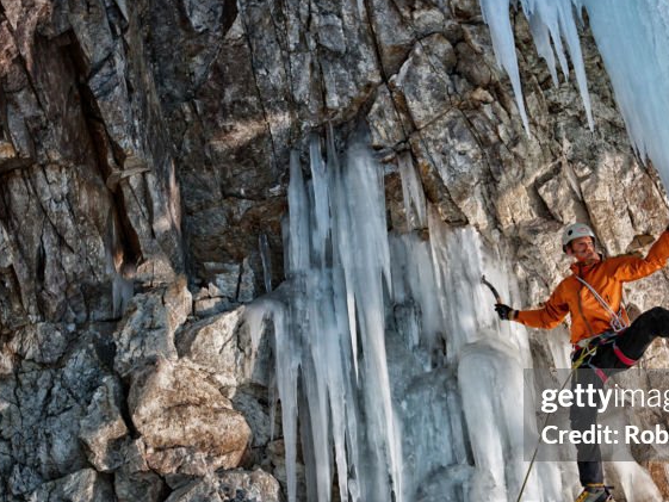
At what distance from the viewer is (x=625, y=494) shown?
7.24m

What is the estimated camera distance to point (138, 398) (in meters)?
7.45

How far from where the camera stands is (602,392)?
21.5ft

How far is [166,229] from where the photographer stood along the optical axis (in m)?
8.47

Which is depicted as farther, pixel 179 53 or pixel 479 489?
pixel 179 53

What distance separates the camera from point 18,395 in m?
7.78

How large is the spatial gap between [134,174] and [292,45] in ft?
5.89

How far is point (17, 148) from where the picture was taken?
306 inches

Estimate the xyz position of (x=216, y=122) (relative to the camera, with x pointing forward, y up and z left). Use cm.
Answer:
(871, 115, 105)

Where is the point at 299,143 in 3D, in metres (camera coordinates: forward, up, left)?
(8.58, 0.95, 0.30)

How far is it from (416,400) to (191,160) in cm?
301

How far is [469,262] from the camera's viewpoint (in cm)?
799

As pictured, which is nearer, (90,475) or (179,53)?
(90,475)

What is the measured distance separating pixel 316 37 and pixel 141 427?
145 inches

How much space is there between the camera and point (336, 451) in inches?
290

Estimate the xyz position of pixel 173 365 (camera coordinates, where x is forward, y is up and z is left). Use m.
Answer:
(7.65, -0.91, 1.27)

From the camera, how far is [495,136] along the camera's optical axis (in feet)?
26.6

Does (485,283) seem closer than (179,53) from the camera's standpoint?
Yes

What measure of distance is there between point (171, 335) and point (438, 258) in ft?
7.54

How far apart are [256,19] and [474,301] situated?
320 cm

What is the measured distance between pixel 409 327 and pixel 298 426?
128cm
